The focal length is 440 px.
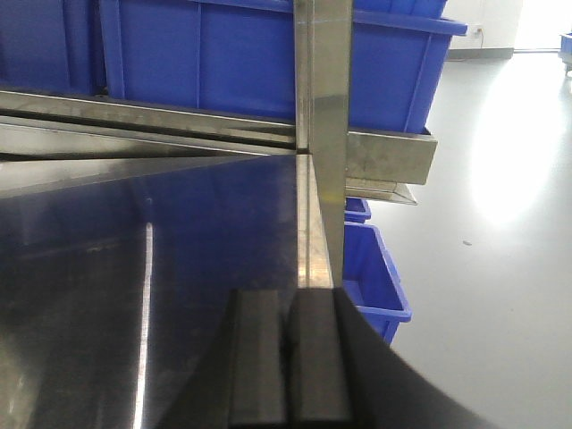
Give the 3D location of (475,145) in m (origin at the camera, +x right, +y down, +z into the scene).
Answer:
(0.986, -0.277, 2.330)

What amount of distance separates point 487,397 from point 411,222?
752mm

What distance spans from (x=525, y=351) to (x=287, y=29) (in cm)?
104.1

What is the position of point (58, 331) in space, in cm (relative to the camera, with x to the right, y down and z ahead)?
(-14.6, 8.6, 28.8)

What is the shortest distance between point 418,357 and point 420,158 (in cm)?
72.7

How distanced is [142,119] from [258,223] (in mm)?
253

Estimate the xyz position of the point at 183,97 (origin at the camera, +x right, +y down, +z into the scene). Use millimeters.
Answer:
(-136, -134, 592)

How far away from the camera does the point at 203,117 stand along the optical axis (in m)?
0.55

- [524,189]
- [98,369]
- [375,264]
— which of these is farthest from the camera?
[524,189]

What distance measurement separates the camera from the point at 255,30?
54.0 centimetres

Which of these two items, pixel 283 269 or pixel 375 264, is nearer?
pixel 283 269

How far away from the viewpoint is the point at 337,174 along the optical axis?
0.56m

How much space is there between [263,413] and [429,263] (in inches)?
58.48

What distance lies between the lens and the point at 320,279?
34.6 centimetres

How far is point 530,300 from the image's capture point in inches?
50.91

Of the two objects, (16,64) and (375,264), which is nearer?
(16,64)

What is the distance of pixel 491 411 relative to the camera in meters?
1.01

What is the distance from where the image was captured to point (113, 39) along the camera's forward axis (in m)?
0.57

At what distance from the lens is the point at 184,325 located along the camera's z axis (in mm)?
298

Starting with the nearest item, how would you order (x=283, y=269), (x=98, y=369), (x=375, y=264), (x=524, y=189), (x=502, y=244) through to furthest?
1. (x=98, y=369)
2. (x=283, y=269)
3. (x=375, y=264)
4. (x=502, y=244)
5. (x=524, y=189)

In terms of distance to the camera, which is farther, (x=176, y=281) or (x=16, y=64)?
(x=16, y=64)

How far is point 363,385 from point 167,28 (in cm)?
55.5

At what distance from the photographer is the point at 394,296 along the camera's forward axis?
94.9cm
